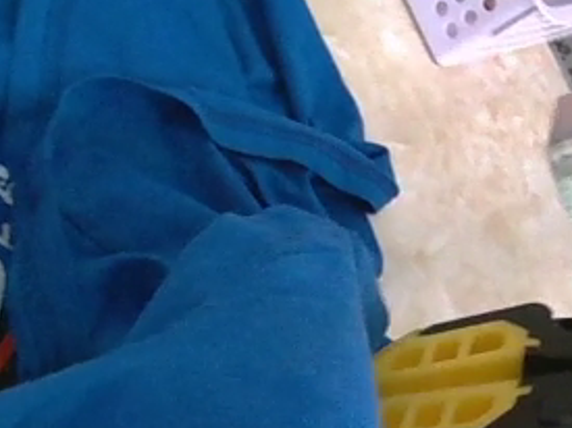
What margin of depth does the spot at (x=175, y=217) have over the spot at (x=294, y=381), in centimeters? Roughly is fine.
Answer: 21 cm
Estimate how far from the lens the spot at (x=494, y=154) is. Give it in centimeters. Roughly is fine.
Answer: 52 cm
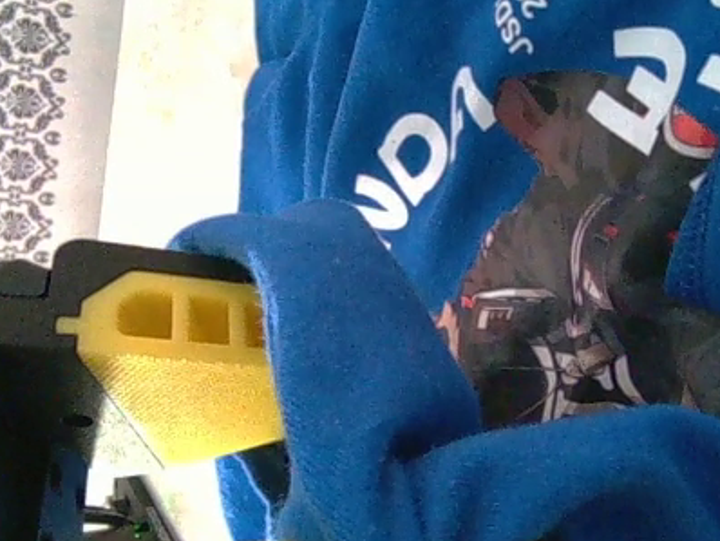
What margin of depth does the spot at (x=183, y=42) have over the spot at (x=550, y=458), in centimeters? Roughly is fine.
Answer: 44 cm
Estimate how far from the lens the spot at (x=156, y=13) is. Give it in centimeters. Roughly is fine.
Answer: 57 cm
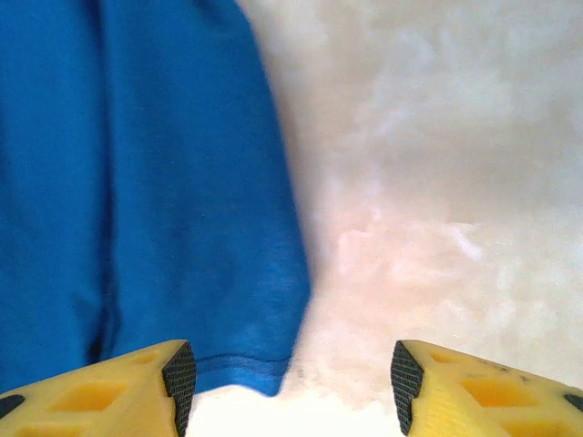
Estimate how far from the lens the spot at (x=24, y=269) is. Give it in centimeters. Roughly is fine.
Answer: 18 cm
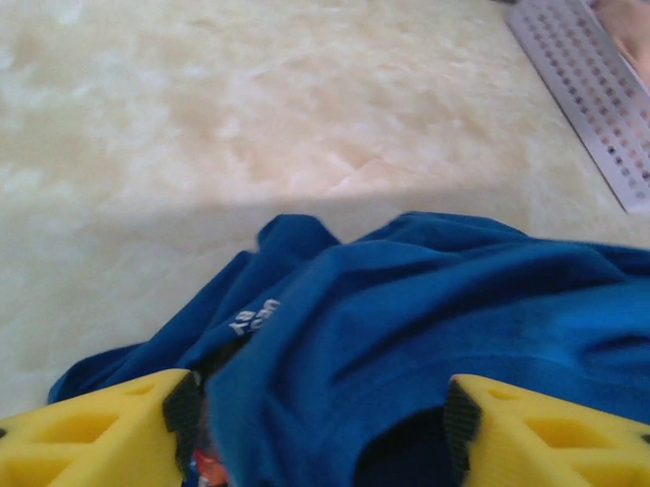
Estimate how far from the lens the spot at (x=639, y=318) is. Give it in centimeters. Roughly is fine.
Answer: 13 cm
